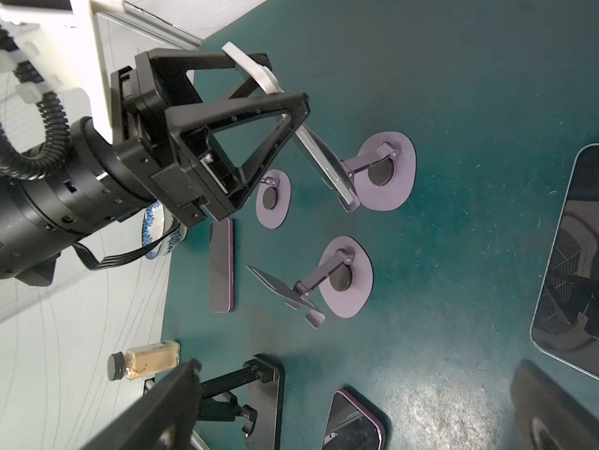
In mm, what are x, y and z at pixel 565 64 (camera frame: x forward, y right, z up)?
(218, 214, 120)

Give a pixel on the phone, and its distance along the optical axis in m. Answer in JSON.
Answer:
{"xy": [323, 159], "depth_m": 0.250}

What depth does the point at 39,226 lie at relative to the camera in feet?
0.706

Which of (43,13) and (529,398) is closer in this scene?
(529,398)

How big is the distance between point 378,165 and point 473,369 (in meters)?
0.205

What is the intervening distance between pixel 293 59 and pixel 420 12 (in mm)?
223

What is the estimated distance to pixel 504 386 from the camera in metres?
0.244

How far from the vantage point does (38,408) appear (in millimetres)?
711

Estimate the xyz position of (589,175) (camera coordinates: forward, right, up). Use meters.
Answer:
(0.203, 0.215, 0.033)

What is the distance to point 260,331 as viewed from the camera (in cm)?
50.2

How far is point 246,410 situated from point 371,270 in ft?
0.768

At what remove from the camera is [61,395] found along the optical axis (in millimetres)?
729

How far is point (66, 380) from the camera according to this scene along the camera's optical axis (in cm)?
73.1

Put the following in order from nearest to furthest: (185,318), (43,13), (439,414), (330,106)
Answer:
(43,13)
(439,414)
(330,106)
(185,318)

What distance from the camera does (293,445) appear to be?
429 millimetres

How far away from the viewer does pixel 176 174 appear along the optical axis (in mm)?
202

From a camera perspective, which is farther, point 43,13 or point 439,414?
point 439,414

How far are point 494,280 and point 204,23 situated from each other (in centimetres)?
72.5
